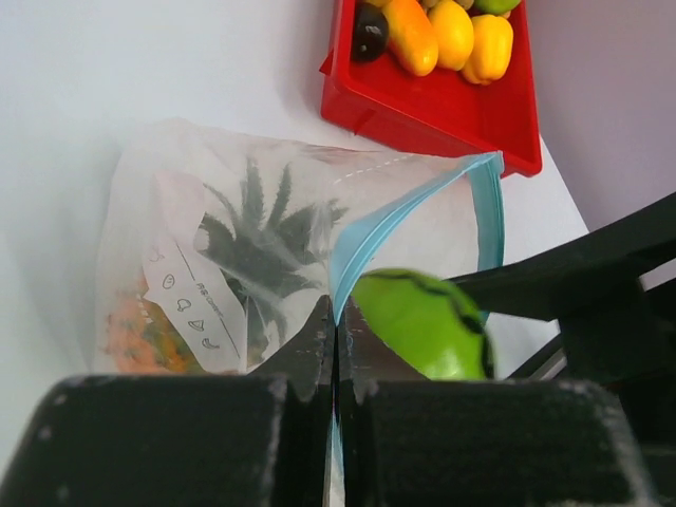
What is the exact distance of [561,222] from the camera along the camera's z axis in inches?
25.10

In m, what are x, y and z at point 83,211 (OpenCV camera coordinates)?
(-0.212, -0.037, 0.336)

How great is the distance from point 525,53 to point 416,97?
178mm

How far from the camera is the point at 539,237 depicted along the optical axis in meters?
0.602

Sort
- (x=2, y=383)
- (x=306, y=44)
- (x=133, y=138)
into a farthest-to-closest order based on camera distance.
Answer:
(x=306, y=44) > (x=133, y=138) > (x=2, y=383)

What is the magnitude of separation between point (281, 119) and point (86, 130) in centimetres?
18.7

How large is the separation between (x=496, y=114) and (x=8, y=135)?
56.6 centimetres

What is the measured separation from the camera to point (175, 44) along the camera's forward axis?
1.362 ft

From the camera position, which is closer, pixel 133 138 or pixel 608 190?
pixel 133 138

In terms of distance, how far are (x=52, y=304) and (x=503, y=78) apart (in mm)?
616

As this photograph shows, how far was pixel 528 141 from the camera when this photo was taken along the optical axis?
532 millimetres

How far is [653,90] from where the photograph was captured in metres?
0.590

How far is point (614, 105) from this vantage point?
2.079ft

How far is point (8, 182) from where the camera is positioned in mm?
320

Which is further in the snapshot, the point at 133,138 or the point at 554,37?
the point at 554,37

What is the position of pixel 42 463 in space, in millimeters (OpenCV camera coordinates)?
(-22, 15, 30)

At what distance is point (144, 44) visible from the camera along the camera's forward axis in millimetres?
399

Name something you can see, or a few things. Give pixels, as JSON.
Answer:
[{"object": "teal zipper", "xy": [365, 227]}]
